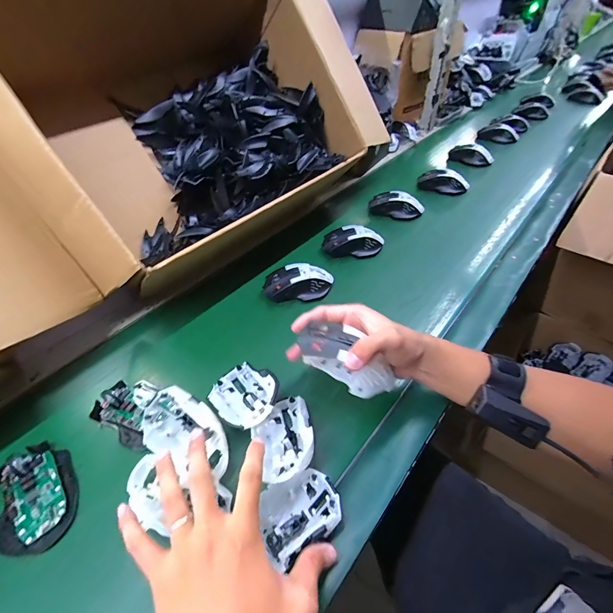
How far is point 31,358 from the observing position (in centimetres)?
47.2

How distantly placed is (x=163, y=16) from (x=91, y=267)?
489 millimetres

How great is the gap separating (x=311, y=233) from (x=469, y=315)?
1.734ft

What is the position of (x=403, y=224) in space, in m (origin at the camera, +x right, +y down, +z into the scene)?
(0.217, -0.182, 0.720)

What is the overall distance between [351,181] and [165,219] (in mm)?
473

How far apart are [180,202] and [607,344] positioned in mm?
1118

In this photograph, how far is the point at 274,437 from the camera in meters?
0.377

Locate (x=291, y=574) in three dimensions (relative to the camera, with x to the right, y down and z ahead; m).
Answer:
(-0.011, 0.209, 0.248)

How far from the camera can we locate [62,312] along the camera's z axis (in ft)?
1.382

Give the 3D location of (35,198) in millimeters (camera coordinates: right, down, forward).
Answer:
(-375, -149, 448)

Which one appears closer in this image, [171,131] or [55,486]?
[55,486]

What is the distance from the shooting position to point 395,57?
3.172ft

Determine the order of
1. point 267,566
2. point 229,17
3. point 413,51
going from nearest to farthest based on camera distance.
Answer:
point 267,566, point 229,17, point 413,51

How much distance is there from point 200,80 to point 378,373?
2.284 ft

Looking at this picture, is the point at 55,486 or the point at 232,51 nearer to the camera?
the point at 55,486

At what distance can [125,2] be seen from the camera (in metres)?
0.560

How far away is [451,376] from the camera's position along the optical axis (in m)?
0.367

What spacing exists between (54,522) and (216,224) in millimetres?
481

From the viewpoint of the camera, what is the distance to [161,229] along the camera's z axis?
1.998ft

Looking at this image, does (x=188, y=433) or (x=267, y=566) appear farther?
(x=188, y=433)

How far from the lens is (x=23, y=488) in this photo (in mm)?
342

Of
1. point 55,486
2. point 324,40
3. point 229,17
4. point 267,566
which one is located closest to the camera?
point 267,566

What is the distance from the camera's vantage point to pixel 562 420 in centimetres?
34.8
